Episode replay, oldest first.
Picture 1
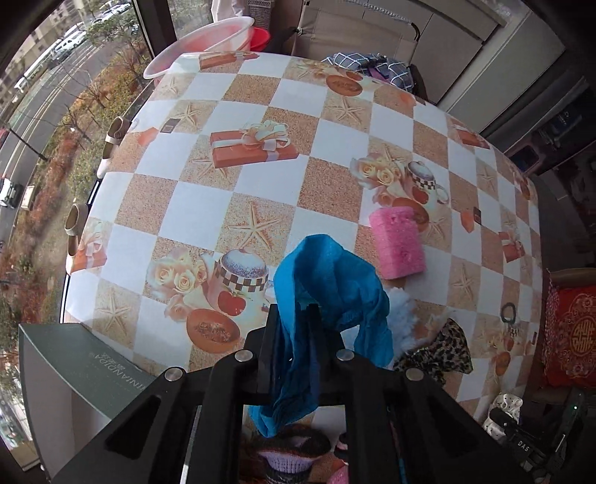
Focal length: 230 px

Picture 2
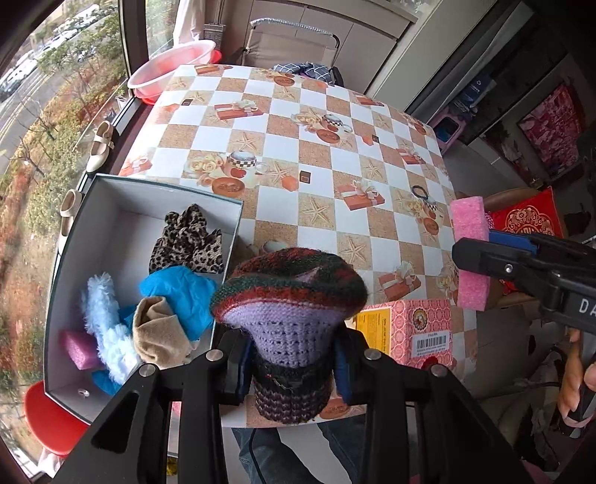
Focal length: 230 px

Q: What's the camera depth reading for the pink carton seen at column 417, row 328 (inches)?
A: Somewhere near 7.3 inches.
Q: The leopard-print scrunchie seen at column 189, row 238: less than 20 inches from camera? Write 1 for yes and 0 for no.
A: 1
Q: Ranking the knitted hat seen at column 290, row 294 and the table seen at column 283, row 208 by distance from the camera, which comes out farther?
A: Probably the table.
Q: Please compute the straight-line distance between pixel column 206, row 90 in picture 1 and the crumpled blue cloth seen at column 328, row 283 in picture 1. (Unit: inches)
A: Around 12.1 inches.
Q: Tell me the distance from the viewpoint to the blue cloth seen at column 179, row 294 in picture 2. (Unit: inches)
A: Maybe 8.4 inches.
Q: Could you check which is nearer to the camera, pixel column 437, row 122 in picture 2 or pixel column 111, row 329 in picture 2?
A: It looks like pixel column 111, row 329 in picture 2 is nearer.
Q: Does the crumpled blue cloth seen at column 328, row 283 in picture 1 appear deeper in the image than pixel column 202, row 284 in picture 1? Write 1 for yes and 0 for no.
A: 0
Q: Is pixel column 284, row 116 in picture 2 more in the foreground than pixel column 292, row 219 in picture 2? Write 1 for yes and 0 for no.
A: 0
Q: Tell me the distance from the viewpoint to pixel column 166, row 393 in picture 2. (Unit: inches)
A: I'd estimate 2.5 inches.
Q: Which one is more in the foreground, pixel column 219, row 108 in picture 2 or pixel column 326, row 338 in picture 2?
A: That's pixel column 326, row 338 in picture 2.
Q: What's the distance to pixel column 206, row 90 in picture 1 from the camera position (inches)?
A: Approximately 9.5 inches.
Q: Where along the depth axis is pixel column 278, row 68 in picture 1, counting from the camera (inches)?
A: About 9.9 inches from the camera.
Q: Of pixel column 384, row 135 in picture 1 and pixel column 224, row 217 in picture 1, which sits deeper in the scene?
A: My answer is pixel column 384, row 135 in picture 1.
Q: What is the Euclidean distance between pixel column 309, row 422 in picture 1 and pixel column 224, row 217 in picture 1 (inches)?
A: 8.8 inches
